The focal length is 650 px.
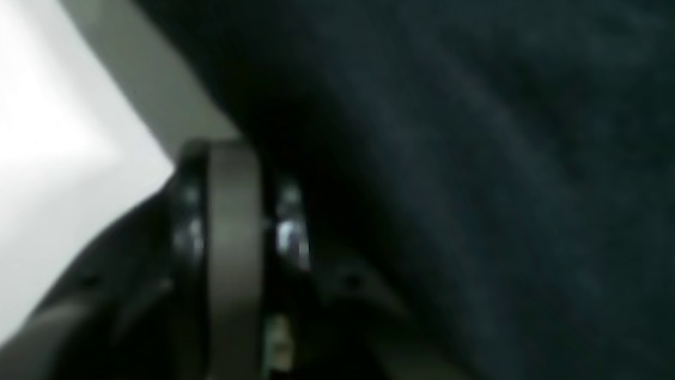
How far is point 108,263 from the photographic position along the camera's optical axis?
0.085 m

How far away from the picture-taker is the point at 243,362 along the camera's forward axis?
0.316ft

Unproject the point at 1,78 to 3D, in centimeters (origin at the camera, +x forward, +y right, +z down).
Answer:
(11.5, -6.4, -2.1)

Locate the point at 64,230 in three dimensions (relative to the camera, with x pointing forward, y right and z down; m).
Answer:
(0.115, -0.051, 0.008)

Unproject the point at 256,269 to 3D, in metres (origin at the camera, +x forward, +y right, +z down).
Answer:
(0.093, -0.012, 0.011)

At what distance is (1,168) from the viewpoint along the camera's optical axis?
0.371ft

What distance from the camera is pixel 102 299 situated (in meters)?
0.079

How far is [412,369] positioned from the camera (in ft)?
0.244

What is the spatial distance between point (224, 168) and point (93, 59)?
1.70 inches

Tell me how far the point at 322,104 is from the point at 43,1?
0.192 ft

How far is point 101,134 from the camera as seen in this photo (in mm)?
119

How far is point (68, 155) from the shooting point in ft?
0.382

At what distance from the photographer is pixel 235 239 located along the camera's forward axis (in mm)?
93

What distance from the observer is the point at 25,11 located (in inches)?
4.60
